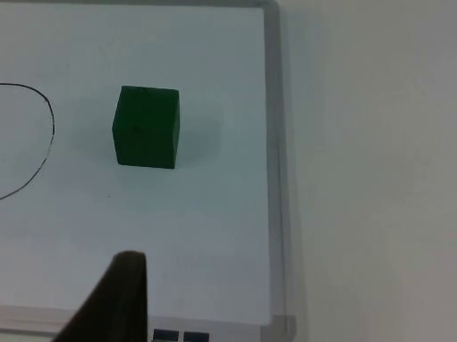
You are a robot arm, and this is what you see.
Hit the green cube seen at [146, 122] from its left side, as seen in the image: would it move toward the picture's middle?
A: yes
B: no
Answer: A
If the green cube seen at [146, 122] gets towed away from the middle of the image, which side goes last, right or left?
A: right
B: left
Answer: A
